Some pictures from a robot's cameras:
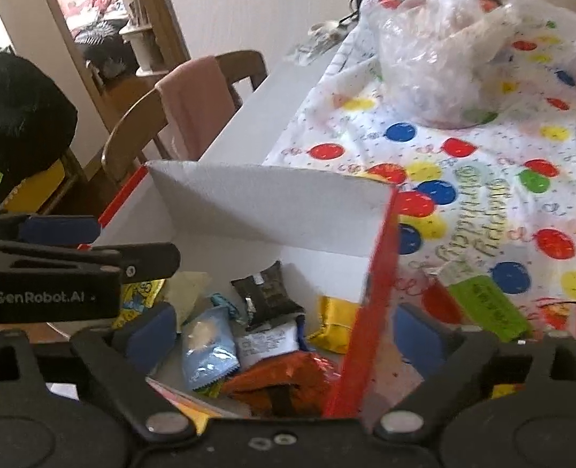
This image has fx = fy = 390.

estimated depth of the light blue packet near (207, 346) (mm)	347
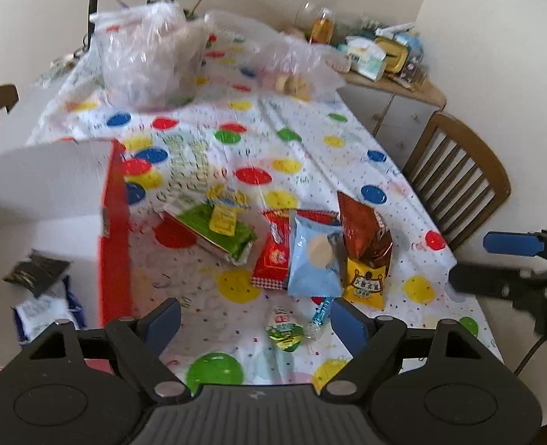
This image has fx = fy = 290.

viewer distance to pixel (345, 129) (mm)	597
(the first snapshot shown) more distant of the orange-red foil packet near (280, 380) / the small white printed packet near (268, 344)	small white printed packet
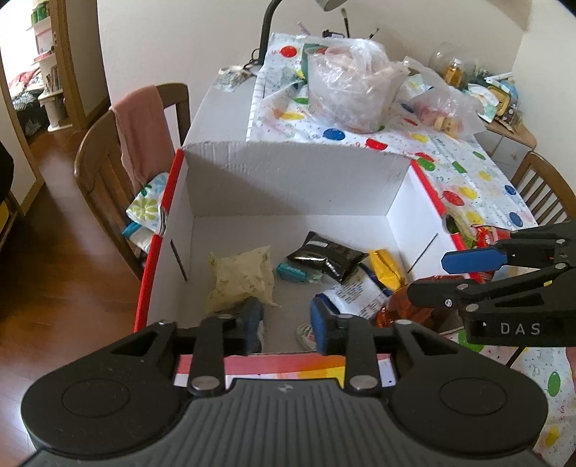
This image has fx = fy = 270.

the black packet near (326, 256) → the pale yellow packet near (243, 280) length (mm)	97
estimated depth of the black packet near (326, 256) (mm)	291
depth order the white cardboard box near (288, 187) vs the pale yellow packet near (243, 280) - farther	white cardboard box
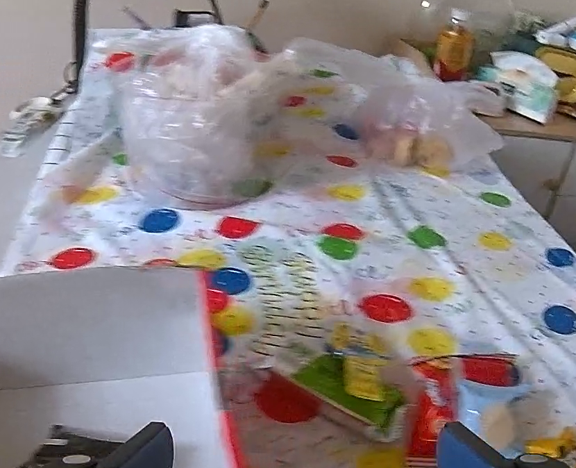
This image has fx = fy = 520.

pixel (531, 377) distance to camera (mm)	429
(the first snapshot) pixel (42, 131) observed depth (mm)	1522
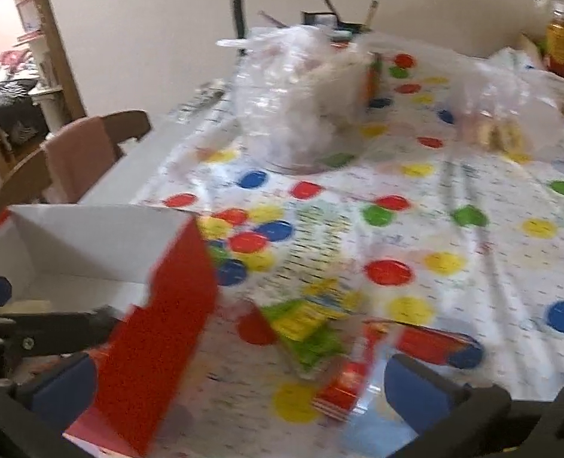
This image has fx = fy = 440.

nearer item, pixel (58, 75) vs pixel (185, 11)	pixel (185, 11)
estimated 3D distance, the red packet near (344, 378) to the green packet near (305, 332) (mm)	52
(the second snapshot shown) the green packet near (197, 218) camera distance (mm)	322
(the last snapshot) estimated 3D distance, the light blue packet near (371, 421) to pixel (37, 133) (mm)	3655
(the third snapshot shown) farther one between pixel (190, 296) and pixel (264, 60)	pixel (264, 60)
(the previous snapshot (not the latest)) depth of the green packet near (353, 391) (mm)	345
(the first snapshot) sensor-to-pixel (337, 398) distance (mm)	224
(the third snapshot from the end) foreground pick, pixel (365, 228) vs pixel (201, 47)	pixel (365, 228)
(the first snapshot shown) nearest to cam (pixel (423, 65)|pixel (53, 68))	pixel (423, 65)
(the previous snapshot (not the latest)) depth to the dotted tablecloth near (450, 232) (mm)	618
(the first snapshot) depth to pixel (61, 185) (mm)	1798
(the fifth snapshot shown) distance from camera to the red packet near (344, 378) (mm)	348
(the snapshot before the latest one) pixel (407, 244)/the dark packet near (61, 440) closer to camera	dark packet near (61, 440)
